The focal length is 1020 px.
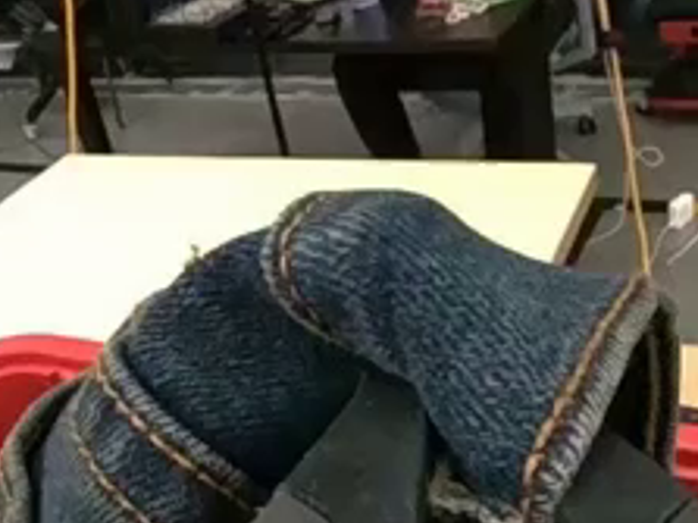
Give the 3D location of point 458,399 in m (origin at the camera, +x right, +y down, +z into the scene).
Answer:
(0.010, 0.012, 0.090)

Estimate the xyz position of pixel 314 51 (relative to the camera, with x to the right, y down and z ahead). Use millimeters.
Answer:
(-65, -394, 1895)

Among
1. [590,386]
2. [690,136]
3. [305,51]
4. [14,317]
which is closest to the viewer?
[590,386]

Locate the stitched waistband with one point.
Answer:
[492,493]

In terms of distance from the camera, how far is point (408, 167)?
1.20 metres

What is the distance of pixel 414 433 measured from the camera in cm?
8.9

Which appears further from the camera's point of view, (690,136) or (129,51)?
(690,136)

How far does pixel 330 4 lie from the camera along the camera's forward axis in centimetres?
202.9

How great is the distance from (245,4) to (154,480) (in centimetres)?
202.9

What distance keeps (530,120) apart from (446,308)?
1.92m

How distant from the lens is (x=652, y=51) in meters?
3.31

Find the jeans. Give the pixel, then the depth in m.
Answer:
[392,342], 0.100 m

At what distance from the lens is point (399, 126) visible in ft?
7.08

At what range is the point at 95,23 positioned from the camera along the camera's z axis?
214.1cm

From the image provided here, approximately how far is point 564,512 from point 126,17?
214.3 cm

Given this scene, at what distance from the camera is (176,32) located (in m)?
2.04

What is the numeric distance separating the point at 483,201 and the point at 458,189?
4.8 centimetres

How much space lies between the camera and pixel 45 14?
2154 mm

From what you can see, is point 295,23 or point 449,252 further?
point 295,23
